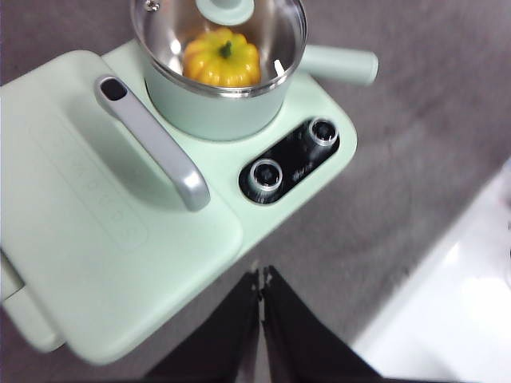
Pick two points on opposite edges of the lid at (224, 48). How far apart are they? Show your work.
True span ≈ 14.0 cm
Endpoints: (142, 48), (303, 48)
Span in pixels = 303 - 142 = 161 px
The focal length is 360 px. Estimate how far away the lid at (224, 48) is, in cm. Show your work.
Depth = focal length · true span / span in pixels = 360 · 14.0 / 161 = 31.3 cm
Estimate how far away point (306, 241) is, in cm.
42.1
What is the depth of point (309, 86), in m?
0.424
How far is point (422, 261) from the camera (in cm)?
43.8
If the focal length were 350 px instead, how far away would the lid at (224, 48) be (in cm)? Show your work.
Depth = focal length · true span / span in pixels = 350 · 14.0 / 161 = 30.4 cm
